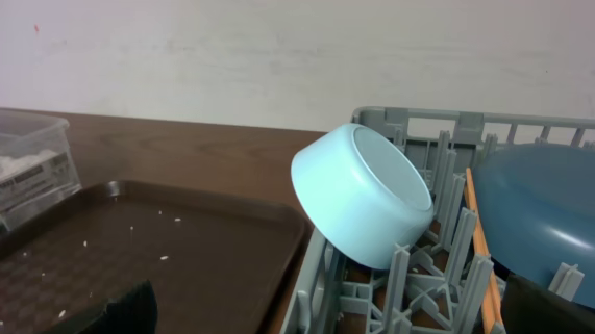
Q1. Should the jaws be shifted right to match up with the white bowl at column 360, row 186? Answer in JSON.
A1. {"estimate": true}

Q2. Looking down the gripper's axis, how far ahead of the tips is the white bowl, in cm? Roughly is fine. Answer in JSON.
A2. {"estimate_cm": 13}

